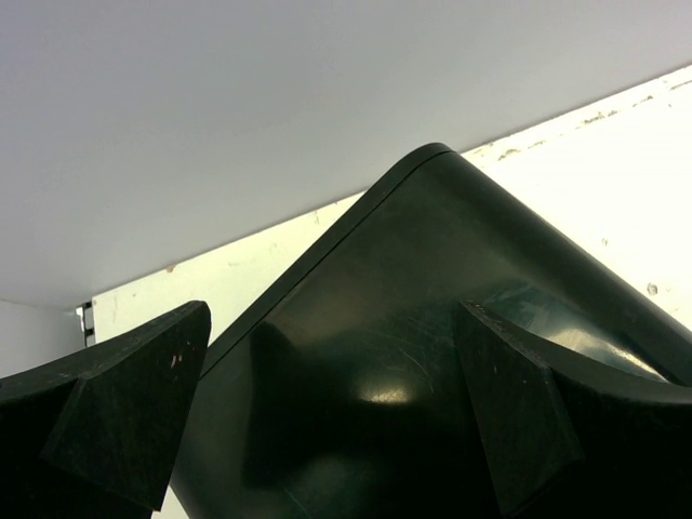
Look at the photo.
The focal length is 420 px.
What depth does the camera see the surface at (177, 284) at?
389 millimetres
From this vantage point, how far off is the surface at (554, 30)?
262 millimetres
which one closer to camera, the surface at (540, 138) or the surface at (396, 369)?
the surface at (396, 369)
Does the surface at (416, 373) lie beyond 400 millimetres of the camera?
no
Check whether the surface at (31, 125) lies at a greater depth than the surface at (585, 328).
yes
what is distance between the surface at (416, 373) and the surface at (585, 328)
59 millimetres
